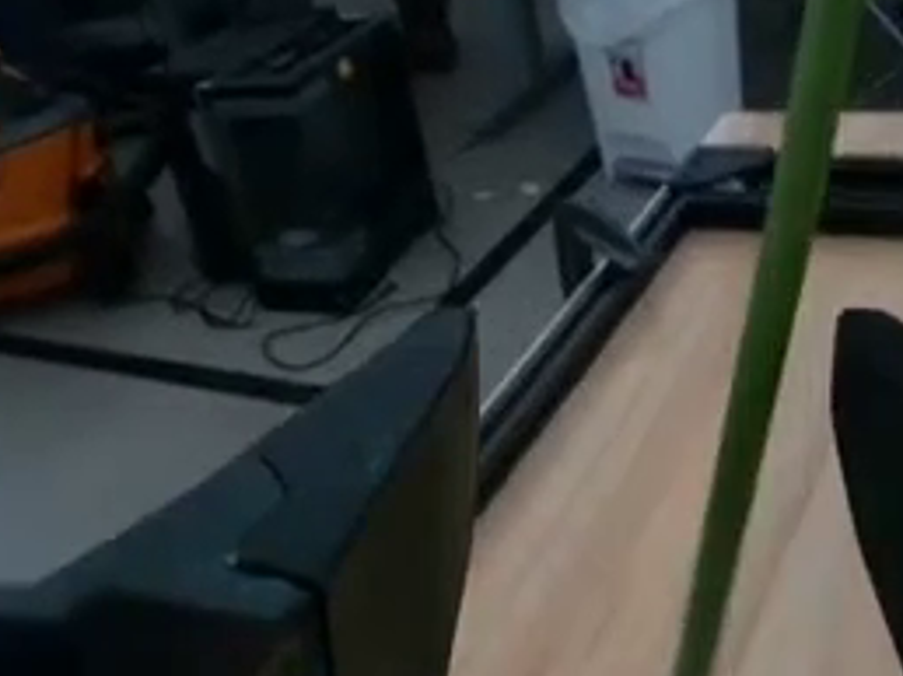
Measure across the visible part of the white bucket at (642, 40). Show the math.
Actual span ≈ 37.9 cm
Edges: (572, 43), (740, 43)
Span in the image = 740 − 572 = 168 px
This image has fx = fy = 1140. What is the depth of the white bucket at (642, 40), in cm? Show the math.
Depth = focal length × actual span / span in the image = 1140 × 37.9 / 168 = 257.2 cm
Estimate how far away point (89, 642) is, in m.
0.035
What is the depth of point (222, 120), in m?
2.302
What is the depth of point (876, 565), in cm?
9.6
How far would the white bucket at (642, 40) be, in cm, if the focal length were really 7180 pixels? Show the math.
Depth = focal length × actual span / span in the image = 7180 × 37.9 / 168 = 1619.8 cm
